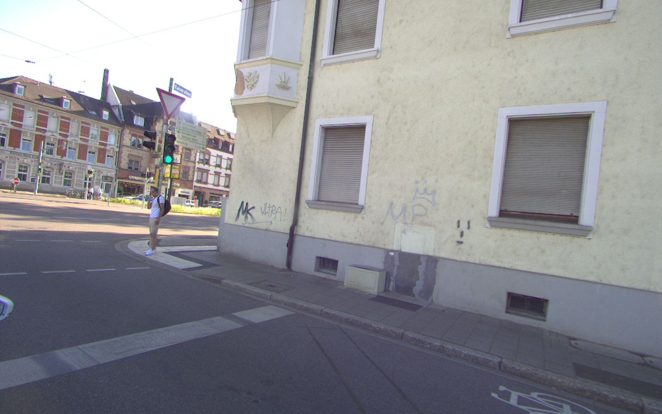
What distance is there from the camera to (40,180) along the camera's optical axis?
45674 mm

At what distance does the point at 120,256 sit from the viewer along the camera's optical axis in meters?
8.19

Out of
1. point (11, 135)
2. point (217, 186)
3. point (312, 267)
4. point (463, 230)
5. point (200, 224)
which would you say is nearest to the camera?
point (463, 230)

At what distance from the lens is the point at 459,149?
21.2ft

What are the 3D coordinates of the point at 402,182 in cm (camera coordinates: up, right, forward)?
(67, 145, 703)

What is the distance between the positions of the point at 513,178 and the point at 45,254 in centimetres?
961

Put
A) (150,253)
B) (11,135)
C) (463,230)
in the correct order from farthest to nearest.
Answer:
(11,135)
(150,253)
(463,230)

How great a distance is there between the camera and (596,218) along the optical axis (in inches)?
210

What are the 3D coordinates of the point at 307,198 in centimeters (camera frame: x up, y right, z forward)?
(41, -62, 825)

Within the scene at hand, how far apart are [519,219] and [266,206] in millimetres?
5817

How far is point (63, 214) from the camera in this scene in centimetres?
1658

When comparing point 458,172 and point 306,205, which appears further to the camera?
point 306,205

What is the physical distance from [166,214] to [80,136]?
2071 inches

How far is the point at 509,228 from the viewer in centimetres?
591

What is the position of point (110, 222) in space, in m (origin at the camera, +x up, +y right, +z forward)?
(-0.26, -10.51, 16.07)

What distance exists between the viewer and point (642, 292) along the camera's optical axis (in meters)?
4.97

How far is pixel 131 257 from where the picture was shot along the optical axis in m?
8.26

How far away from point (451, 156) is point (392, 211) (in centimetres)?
153

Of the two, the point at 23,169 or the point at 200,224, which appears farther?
the point at 23,169

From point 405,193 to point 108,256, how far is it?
6.98 metres

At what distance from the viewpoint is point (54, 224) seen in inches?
490

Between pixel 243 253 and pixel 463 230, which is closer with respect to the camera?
pixel 463 230

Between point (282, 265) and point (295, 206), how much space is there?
1436 mm
